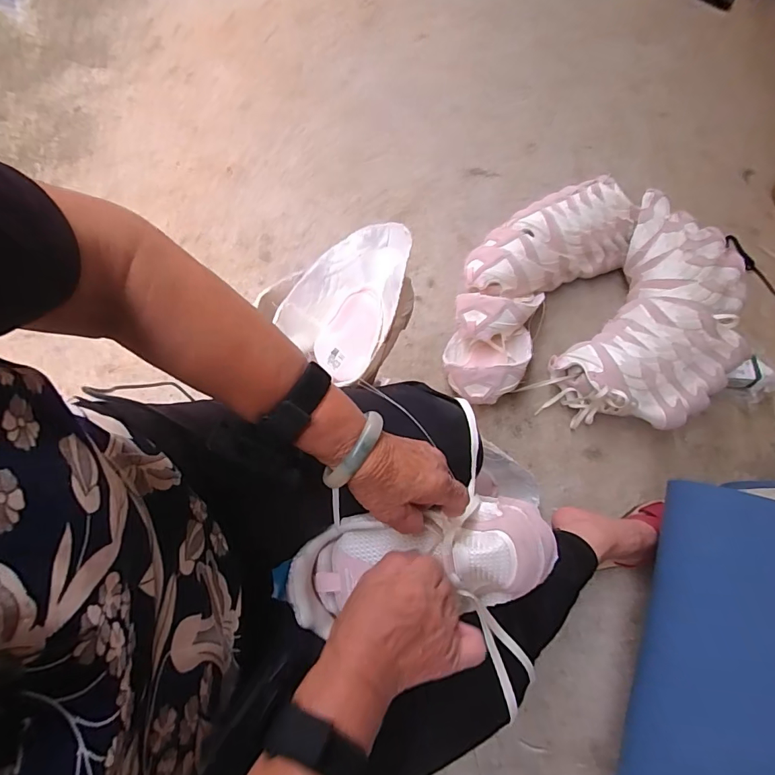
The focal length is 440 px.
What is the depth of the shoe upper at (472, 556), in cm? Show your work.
Edges: (286, 588), (554, 535)
Physical size: about 24.5 cm
Size in the image = sqrt((554 - 286)^2 + (588 - 535)^2) = 273 px
Distance = focal length * physical size / size in the image = 440 * 24.5 / 273 = 39.5 cm
